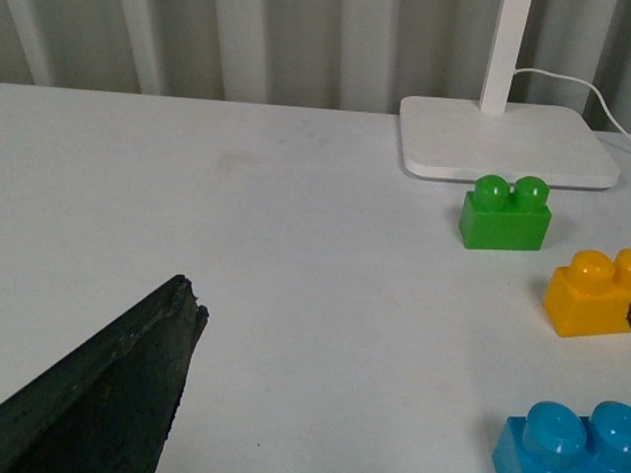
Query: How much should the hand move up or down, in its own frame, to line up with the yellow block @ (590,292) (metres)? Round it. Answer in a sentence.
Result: The gripper's vertical error to the yellow block @ (590,292), expressed in its own frame, is 0.15 m down.
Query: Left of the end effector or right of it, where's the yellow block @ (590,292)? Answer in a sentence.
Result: To bring the tool in line with the yellow block @ (590,292), nudge it right.
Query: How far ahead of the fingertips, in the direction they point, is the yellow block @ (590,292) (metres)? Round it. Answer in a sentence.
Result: The yellow block @ (590,292) lies ahead of the gripper tips, along the gripper axis, by 0.18 m.
